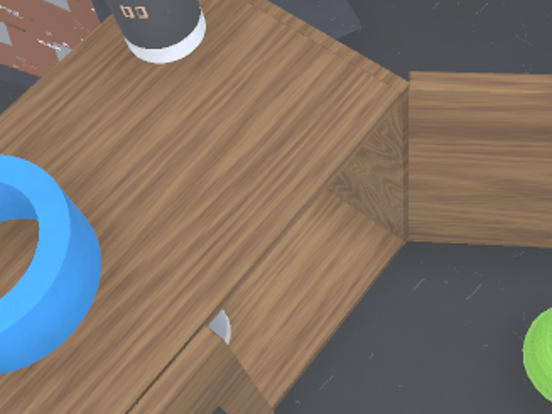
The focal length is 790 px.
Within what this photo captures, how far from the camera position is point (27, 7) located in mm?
742

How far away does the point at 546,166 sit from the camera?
0.543m

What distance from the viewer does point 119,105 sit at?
1.656ft

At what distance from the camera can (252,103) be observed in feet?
1.610

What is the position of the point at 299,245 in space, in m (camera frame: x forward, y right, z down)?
(0.696, 0.022, 0.033)

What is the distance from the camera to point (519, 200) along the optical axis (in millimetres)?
594

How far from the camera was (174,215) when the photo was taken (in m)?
0.464

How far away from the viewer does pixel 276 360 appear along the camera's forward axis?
2.149ft

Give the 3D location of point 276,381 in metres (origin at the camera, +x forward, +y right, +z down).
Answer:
(0.648, 0.001, 0.139)

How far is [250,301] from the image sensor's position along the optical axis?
681 mm

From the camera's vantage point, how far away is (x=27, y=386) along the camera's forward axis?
1.419 ft
